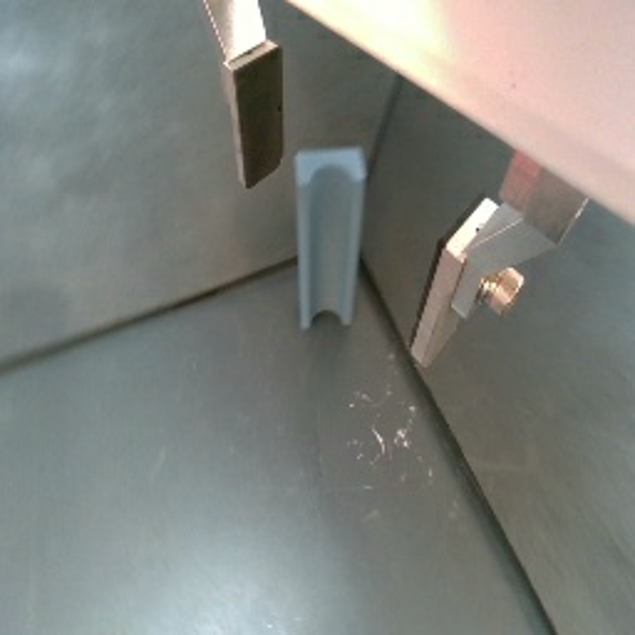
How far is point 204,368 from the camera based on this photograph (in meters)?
0.279

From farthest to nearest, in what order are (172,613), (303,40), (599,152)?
(303,40) > (172,613) > (599,152)

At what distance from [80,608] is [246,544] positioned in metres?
0.091

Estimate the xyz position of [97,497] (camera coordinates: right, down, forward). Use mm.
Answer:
(-130, 81, 235)

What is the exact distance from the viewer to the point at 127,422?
0.259 meters

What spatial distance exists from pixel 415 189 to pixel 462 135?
4.2 cm

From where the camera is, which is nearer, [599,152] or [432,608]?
[599,152]

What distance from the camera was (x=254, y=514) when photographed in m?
0.230

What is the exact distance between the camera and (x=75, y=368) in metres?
0.279

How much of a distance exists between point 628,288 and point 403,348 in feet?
0.435

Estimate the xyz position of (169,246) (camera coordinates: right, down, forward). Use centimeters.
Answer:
(-10.6, -4.2, 29.3)

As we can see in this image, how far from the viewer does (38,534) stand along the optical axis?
0.225 meters

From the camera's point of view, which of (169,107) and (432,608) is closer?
(432,608)

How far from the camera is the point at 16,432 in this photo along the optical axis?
25.5cm

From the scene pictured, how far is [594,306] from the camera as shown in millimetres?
205

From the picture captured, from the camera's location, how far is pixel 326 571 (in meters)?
0.215

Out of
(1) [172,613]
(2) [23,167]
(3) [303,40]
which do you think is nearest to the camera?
(1) [172,613]

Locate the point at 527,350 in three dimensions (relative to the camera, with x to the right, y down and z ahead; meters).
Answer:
(0.125, 0.013, 0.223)

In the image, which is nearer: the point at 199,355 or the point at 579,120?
the point at 579,120

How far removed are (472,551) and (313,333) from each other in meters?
0.148

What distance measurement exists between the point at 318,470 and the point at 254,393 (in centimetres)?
6.1

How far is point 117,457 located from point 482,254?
0.237 meters

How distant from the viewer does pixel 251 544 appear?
223 millimetres
